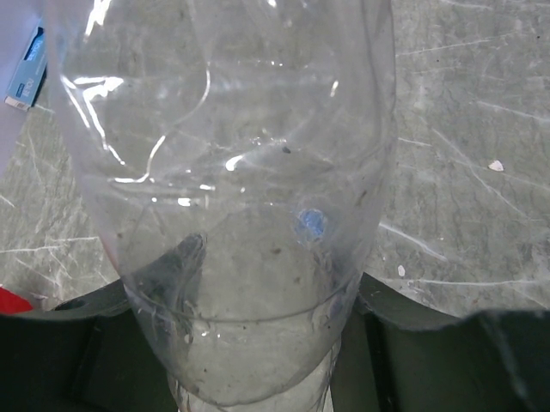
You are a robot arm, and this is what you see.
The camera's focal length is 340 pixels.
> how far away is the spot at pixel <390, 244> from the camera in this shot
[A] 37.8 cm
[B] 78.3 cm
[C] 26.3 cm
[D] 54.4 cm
C
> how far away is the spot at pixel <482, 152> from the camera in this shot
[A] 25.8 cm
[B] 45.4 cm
A
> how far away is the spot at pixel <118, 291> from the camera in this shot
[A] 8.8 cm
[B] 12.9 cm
A
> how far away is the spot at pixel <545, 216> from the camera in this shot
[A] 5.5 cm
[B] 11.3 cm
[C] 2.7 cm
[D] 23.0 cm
D
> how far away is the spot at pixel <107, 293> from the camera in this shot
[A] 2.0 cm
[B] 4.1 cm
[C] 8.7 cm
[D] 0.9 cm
C
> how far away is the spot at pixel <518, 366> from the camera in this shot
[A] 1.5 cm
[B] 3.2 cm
B
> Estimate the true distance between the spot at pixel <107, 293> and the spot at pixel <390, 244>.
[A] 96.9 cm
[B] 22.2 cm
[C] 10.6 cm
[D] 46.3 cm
B
